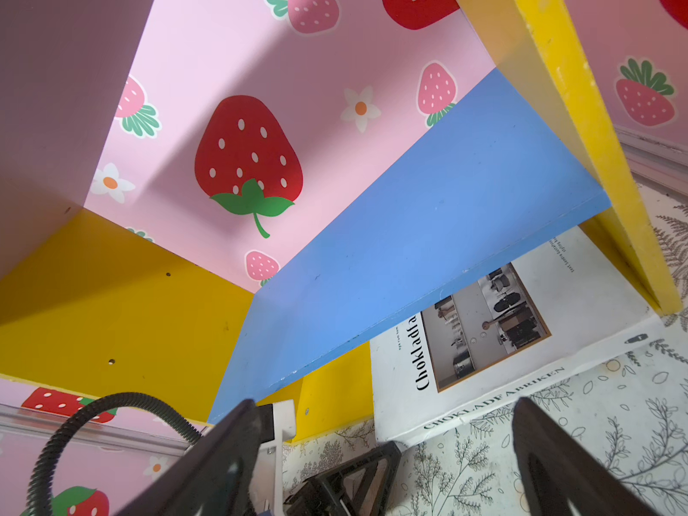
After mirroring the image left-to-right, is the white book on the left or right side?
left

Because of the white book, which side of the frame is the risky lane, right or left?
right

